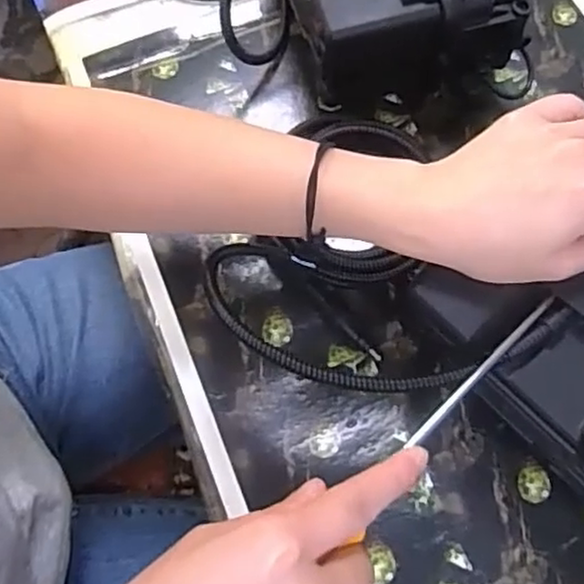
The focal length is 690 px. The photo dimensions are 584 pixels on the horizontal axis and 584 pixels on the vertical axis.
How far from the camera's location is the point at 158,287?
455 millimetres

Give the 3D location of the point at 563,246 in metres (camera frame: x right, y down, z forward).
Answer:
(0.130, -0.023, 0.318)

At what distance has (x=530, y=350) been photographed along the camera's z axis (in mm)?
349

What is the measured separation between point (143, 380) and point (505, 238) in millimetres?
375

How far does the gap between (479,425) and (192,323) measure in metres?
0.19

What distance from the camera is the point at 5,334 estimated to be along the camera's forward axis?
567mm

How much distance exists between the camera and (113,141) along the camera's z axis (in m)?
0.33

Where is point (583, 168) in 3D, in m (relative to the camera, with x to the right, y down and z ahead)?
(0.136, -0.059, 0.307)

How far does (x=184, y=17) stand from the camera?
513 millimetres

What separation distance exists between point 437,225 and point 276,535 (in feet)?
0.51

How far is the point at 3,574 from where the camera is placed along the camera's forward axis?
379 mm

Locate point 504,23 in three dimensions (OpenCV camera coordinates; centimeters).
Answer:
(13.8, -17.5, 41.7)

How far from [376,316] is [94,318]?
0.894 feet

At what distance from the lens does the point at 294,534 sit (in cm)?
26.5

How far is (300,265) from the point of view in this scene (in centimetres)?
43.0

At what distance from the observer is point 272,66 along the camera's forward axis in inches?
19.47

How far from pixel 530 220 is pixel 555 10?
0.966 ft
